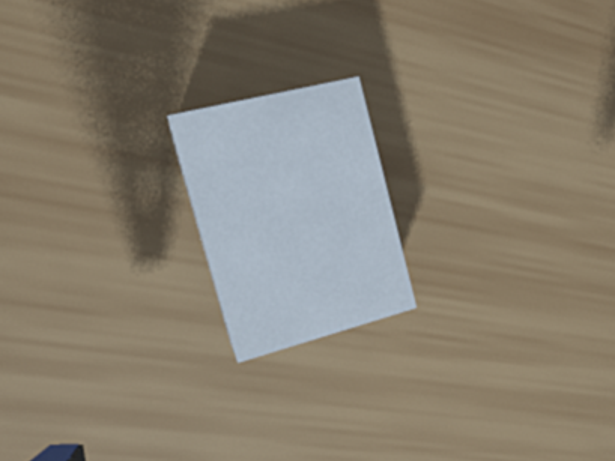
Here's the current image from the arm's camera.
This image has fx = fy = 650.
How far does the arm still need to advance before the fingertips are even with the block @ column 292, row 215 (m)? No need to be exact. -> around 0.03 metres
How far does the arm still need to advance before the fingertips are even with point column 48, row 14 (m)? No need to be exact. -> around 0.05 metres
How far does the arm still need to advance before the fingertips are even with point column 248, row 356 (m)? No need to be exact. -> around 0.02 metres
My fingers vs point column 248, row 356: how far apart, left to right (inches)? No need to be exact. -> 1 inch to the left
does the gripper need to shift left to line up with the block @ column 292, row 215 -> yes
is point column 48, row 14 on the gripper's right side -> no
